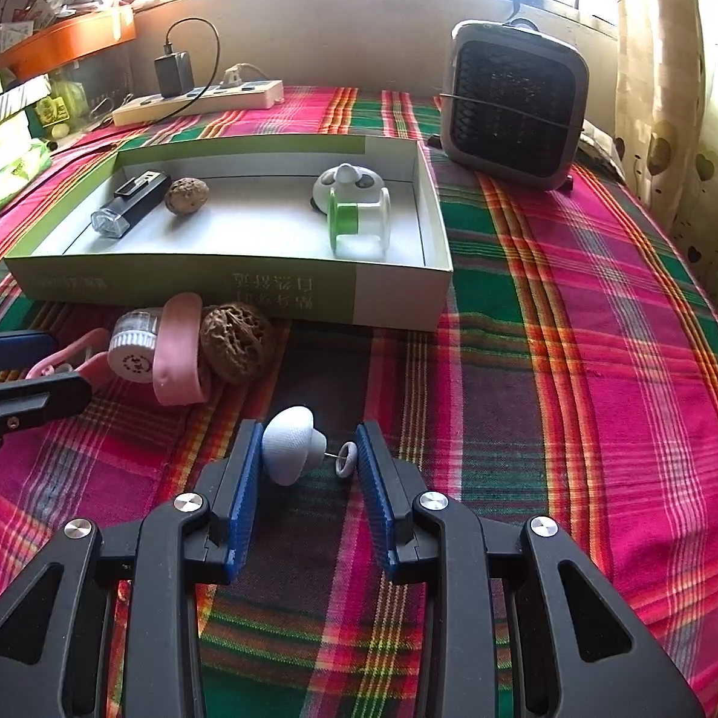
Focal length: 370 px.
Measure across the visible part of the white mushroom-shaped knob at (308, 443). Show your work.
Physical size ≈ 2.0 cm
Endpoints: (304, 406), (311, 470)
Size in the image = √((311 - 304)² + (470 - 406)²) = 64 px
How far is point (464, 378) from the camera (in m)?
0.144
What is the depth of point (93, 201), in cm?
23.8
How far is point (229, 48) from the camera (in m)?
0.500
